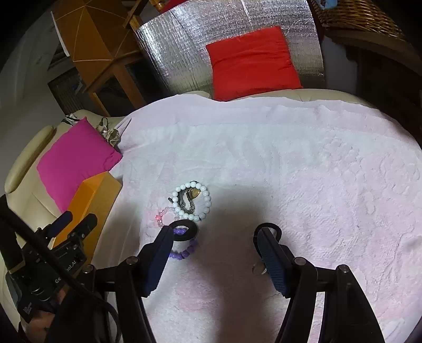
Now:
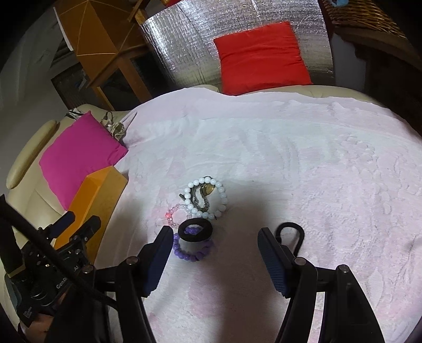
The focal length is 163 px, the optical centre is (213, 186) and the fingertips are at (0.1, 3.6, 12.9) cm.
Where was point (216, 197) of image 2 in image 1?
[201, 200]
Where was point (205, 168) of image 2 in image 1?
[193, 174]
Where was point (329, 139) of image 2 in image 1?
[313, 143]
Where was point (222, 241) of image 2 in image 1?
[205, 241]
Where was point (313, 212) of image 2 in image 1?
[292, 213]
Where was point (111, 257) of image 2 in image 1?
[106, 260]
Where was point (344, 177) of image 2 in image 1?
[325, 179]
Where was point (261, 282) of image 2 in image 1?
[242, 280]
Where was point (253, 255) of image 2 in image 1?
[235, 255]
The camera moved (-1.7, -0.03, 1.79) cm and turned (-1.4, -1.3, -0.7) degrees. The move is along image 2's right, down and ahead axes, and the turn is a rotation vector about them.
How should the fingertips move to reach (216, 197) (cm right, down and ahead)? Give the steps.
Match in image 1: (201, 200)
Lens distortion: too large to triangulate
Estimated depth ≈ 24.1 cm
Right of the camera = (x - centre x) * depth / focal length = (216 - 213) * 24.1 / 163 = 0.4 cm
Down from the camera = (y - centre y) * depth / focal length = (197 - 186) * 24.1 / 163 = 1.6 cm
From the fingertips = (right, down, depth) - fingertips = (0.4, 1.6, 24.1) - (0.1, 3.6, 12.9) = (0.3, -2.0, 11.2) cm
Between the fingers? no
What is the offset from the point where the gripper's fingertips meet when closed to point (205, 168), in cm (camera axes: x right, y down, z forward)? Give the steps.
Match in image 1: (193, 174)
Lens distortion: small
With the camera's turn undone = (193, 174) rotated by (1.4, 1.3, 0.7) degrees = (197, 170)
Shift in x = 197 - 205 = -8 px, too small to triangulate
Estimated depth ≈ 29.4 cm
Right of the camera ≈ -1.4 cm
Down from the camera ≈ -3.1 cm
From the fingertips = (right, down, depth) - fingertips = (-1.4, -3.1, 29.4) - (0.1, 3.6, 12.9) = (-1.5, -6.7, 16.5) cm
Between the fingers? no
